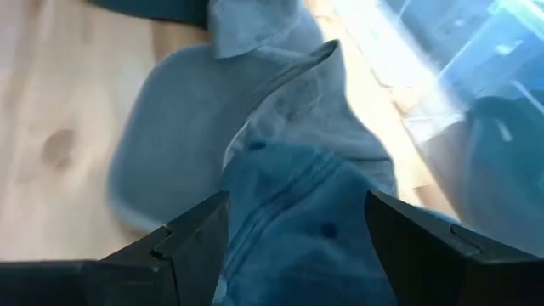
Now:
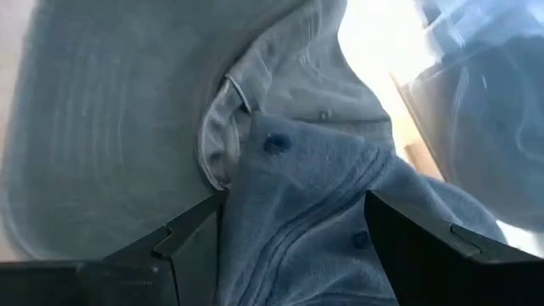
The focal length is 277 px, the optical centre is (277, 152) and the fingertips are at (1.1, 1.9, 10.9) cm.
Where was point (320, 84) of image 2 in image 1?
[328, 130]
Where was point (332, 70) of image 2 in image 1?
[341, 121]
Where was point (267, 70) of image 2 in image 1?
[279, 116]
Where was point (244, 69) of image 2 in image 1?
[259, 115]
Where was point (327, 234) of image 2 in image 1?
[302, 218]
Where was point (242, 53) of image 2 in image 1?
[258, 104]
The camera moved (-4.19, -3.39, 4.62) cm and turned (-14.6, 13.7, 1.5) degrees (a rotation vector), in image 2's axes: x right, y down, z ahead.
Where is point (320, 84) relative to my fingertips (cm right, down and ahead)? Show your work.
Same point in image 1: (328, 130)
Lens distortion: small
Without the rotation = (328, 130) rotated by (14.6, -13.7, -1.5) degrees = (260, 56)
Parallax in x = 260 - 320 = -60 px
Pixels from centre = 260 - 277 = -17 px
Depth = (focal length × move right - pixels from centre × move ahead) / parallax = (277 × (-4.19) - (-17) × 4.62) / (-60) = (-1160.63 - (-78.54)) / (-60) = -1082.09 / (-60) = 18.0 cm
Right of the camera = (x - centre x) × depth / focal length = (320 - 277) × 18.0 / 277 = 2.8 cm
Down from the camera = (y - centre y) × depth / focal length = (84 - 152) × 18.0 / 277 = -4.4 cm
From the fingertips = (right, down, depth) - fingertips = (2.8, -4.4, 18.0) - (1.1, 1.9, 10.9) = (1.7, -6.3, 7.1) cm
Would closing now pinch that exact spot? no
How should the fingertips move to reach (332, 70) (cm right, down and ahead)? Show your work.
Same point in image 1: (341, 121)
Lens distortion: small
Without the rotation = (341, 121) rotated by (14.6, -13.7, -1.5) degrees = (273, 46)
Parallax in x = 273 - 332 = -59 px
Pixels from centre = 273 - 277 = -4 px
Depth = (focal length × move right - pixels from centre × move ahead) / parallax = (277 × (-4.19) - (-4) × 4.62) / (-59) = (-1160.63 - (-18.48)) / (-59) = -1142.15 / (-59) = 19.4 cm
Right of the camera = (x - centre x) × depth / focal length = (332 - 277) × 19.4 / 277 = 3.9 cm
Down from the camera = (y - centre y) × depth / focal length = (70 - 152) × 19.4 / 277 = -5.7 cm
From the fingertips = (right, down, depth) - fingertips = (3.9, -5.7, 19.4) - (1.1, 1.9, 10.9) = (2.8, -7.6, 8.5) cm
Would closing now pinch that exact spot? no
